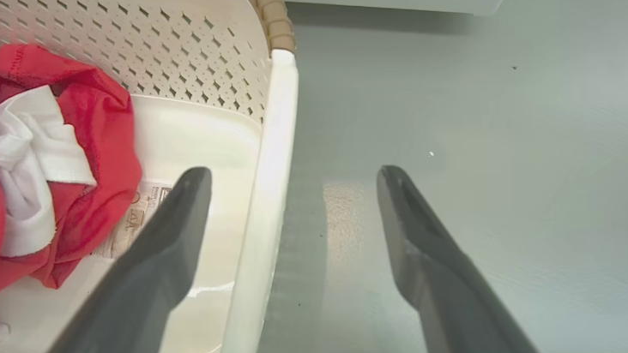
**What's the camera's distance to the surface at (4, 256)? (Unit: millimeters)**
It's about 227 mm away.

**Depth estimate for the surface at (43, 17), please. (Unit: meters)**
Somewhere near 0.25 m.

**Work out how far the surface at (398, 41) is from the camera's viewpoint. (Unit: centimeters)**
Looks like 30 cm.

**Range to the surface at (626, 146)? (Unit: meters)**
I'd estimate 0.26 m.

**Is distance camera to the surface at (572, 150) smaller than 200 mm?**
Nope.

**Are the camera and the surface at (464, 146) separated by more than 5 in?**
Yep.

